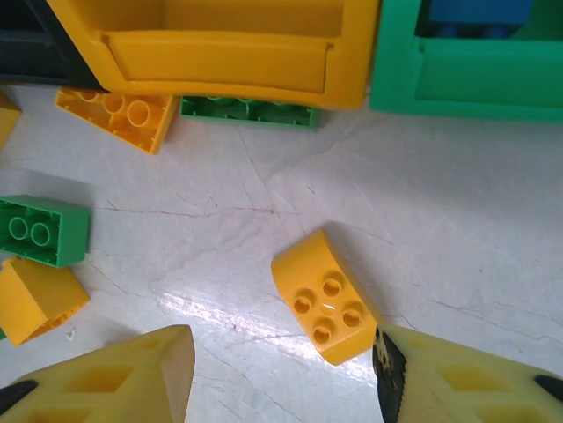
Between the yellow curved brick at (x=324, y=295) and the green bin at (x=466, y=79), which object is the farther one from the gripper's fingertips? green bin
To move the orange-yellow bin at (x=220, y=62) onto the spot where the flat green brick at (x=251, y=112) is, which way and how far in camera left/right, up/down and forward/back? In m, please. 0.011 right / 0.014 down / 0.022 forward
